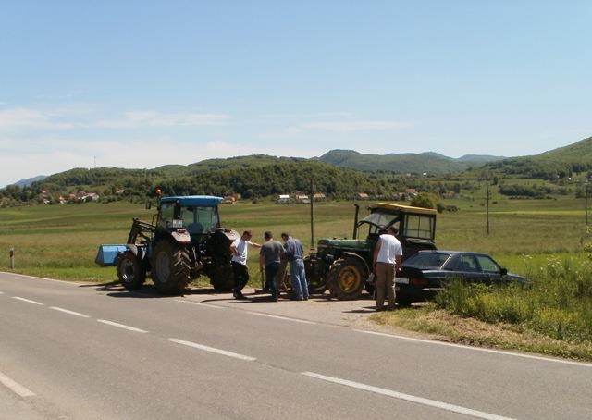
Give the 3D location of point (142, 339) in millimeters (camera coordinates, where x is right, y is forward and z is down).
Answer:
(-2442, 10469, 2058)

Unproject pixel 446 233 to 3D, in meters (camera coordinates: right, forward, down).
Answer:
(14.73, 64.31, 2.31)

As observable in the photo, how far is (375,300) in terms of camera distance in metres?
16.2

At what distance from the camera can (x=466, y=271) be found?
14.6 meters

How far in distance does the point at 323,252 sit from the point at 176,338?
7641 millimetres

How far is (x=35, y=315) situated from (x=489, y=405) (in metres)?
10.0

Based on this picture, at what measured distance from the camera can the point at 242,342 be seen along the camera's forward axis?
1001cm

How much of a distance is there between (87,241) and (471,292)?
5184cm

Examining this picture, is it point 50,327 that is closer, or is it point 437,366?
point 437,366

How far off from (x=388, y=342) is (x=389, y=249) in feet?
13.1

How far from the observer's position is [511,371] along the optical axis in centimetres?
798

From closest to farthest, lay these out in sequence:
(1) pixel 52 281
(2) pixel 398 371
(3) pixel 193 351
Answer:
(2) pixel 398 371 < (3) pixel 193 351 < (1) pixel 52 281

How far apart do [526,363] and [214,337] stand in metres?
4.77

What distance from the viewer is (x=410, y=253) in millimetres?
16984

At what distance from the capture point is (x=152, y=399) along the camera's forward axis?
6.83 metres

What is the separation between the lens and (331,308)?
14352 mm

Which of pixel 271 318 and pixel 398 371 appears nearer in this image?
pixel 398 371

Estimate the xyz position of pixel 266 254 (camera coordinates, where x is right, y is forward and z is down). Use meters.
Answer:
(-0.71, 15.95, 1.09)

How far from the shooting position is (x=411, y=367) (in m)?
8.17

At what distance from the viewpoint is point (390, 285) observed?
13.7 m

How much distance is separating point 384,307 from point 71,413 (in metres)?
8.57

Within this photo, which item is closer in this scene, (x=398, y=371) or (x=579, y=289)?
(x=398, y=371)

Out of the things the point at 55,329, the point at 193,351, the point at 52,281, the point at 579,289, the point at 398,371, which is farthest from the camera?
the point at 52,281
